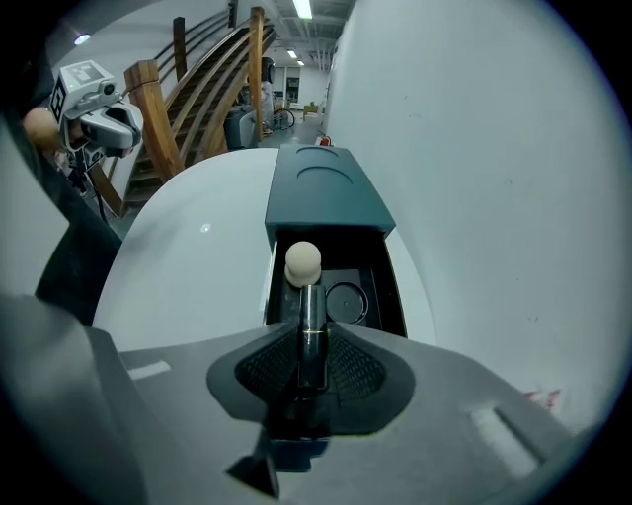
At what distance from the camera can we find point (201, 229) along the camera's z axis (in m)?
0.220

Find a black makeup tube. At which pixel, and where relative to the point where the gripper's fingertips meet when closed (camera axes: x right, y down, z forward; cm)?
[311, 307], offset (0.6, -0.4, 1.3)

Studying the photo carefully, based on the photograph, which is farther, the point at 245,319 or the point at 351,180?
the point at 351,180

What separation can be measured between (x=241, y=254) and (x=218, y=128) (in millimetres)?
2074

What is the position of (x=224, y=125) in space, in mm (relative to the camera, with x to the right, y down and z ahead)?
(-1148, -1622, 1443)

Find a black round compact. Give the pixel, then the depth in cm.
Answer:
(344, 303), 16.4 cm

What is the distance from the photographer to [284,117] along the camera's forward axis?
2.744 m

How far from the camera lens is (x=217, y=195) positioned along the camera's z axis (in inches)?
10.70

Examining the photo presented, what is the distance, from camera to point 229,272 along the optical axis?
0.184 m

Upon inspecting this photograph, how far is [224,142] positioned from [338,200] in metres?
2.218

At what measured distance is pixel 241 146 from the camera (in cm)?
176.0

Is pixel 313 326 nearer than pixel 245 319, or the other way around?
pixel 313 326

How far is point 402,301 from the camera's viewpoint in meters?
0.187

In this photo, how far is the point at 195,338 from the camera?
131 mm

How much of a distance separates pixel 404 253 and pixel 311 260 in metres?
0.187

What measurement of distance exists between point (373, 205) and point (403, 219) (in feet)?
0.436

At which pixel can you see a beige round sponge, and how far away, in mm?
(303, 260), 141 mm

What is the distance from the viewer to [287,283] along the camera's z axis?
0.573ft

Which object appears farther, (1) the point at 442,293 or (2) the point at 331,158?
(2) the point at 331,158

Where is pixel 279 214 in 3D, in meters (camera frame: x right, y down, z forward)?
(-0.035, -0.037, 0.155)
